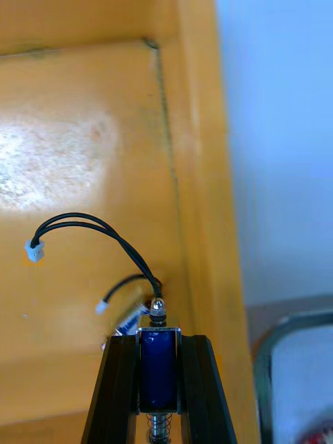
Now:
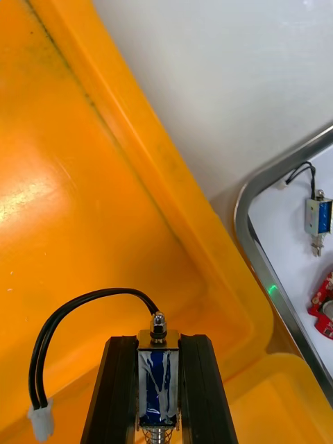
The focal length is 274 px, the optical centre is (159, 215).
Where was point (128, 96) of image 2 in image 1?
[222, 222]
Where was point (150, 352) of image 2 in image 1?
moved
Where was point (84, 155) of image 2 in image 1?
[146, 221]
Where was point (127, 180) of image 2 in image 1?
[175, 260]
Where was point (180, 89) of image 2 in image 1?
[262, 197]
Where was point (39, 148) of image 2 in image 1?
[108, 199]
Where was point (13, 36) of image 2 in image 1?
[132, 93]
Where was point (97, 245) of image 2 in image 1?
[120, 306]
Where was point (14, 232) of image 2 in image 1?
[51, 264]
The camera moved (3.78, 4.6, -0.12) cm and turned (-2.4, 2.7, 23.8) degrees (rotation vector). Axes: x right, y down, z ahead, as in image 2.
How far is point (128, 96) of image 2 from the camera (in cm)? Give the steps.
In image 1: (222, 222)
Lens distortion: small
With the camera's turn undone = (222, 222) rotated by (2.4, -2.7, -23.8) degrees = (204, 188)
Disparity in y = 188 − 96 = 92 px
Pixels from centre = 188 − 215 = -27 px
Depth = (focal length × move down − pixels from centre × move ahead) / disparity = (274 × 4.6 − (-27) × (-0.12)) / 92 = (1260.4 − 3.24) / 92 = 1257.16 / 92 = 13.7 cm
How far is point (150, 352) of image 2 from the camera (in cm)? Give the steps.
In image 1: it moved, so can't triangulate
Depth by eye ≈ 9.3 cm
